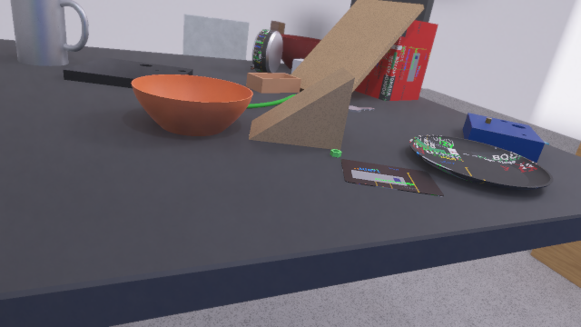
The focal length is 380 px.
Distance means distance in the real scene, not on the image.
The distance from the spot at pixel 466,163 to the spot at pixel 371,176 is 13.7cm.
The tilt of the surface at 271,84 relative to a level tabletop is 90 deg.
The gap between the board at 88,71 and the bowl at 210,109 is 8.5cm.
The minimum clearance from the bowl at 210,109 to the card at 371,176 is 10.9cm.
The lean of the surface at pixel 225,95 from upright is 30 deg.
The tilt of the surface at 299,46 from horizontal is 81 deg.
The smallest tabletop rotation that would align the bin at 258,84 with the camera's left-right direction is 38 deg.
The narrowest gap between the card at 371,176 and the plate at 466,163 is 0.9cm.
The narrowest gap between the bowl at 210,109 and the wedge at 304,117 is 2.0cm.
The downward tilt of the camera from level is 22 deg.
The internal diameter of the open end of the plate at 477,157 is 13.6cm.
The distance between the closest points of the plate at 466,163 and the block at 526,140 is 1.1cm.
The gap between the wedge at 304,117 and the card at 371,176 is 2.7cm.
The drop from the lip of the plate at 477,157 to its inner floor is 1.0cm.
